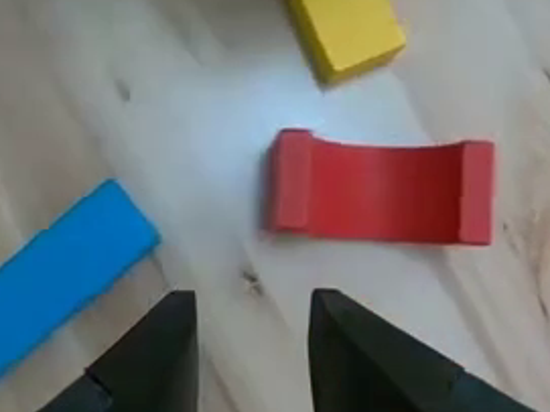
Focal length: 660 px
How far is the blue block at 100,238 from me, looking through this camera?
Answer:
19.9 centimeters
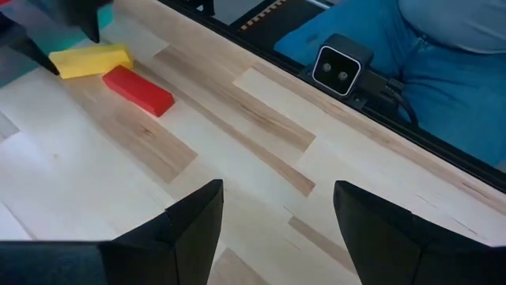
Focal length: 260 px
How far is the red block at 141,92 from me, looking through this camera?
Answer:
25.5 centimeters
